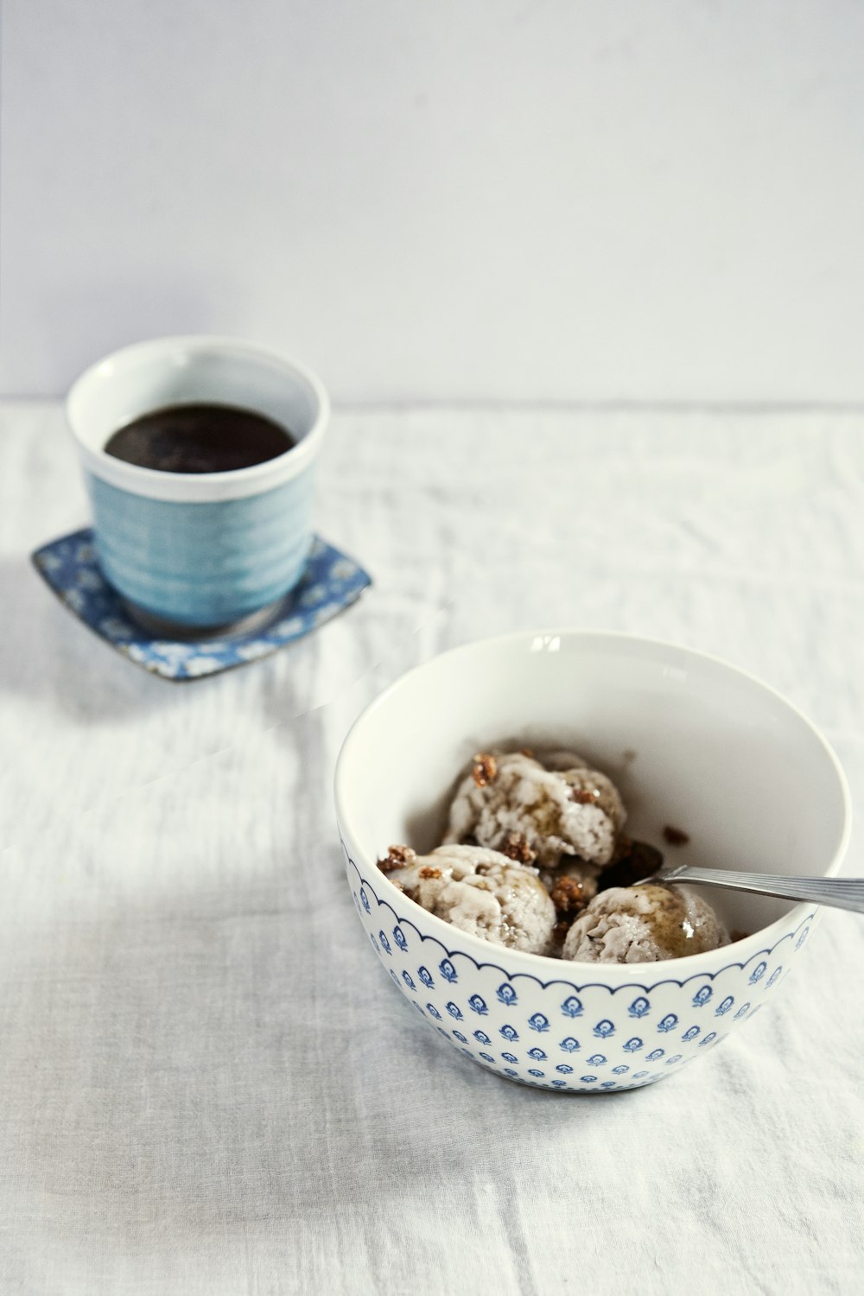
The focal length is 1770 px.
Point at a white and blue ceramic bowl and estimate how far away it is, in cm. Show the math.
Location: (662, 778)
Edge pixels: (344, 852), (848, 829)
Size in pixels = √((848 − 344)² + (852 − 829)²) = 505 px
Physical size ≈ 14.4 cm
Depth = focal length × physical size ÷ size in pixels = 1770 × 14.4 ÷ 505 = 50.5 cm
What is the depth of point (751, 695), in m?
0.511
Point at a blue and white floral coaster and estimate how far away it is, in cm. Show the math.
Location: (196, 655)
Edge pixels: (66, 606), (349, 606)
Size in pixels = 349 − 66 = 283 px
Physical size ≈ 10.4 cm
Depth = focal length × physical size ÷ size in pixels = 1770 × 10.4 ÷ 283 = 65.0 cm
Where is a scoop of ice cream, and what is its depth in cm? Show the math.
Location: (537, 809)
Edge pixels: (454, 798), (623, 818)
Size in pixels = √((623 − 454)² + (818 − 798)²) = 170 px
Physical size ≈ 5.0 cm
Depth = focal length × physical size ÷ size in pixels = 1770 × 5.0 ÷ 170 = 52.1 cm
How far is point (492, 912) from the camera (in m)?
0.468
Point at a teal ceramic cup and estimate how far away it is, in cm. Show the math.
Location: (199, 513)
Edge pixels: (188, 337), (212, 630)
Size in pixels = √((212 − 188)² + (630 − 337)²) = 294 px
Physical size ≈ 10.4 cm
Depth = focal length × physical size ÷ size in pixels = 1770 × 10.4 ÷ 294 = 62.6 cm
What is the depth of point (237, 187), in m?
0.688
